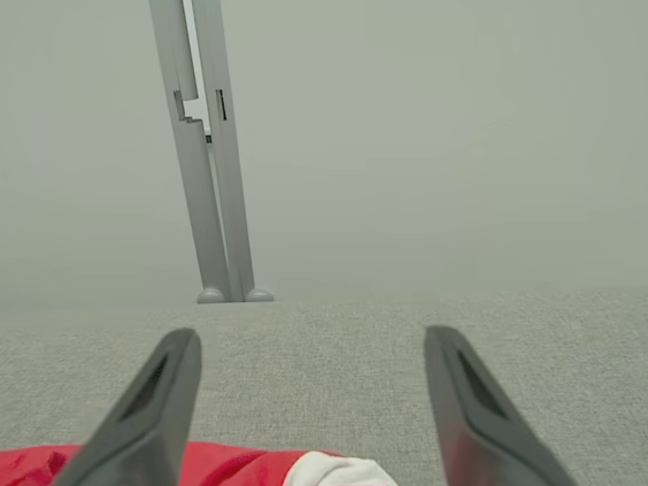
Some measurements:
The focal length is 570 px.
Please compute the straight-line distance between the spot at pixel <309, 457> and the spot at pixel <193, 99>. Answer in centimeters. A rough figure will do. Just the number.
57

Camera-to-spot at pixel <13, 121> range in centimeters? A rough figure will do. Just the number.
71

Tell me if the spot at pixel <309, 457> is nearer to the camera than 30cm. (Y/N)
Y

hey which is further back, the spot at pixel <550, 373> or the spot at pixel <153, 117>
spot at pixel <153, 117>

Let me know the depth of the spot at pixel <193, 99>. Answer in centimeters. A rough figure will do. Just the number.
69

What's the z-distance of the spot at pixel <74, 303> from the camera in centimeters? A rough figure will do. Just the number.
80

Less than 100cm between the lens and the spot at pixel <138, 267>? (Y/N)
Y

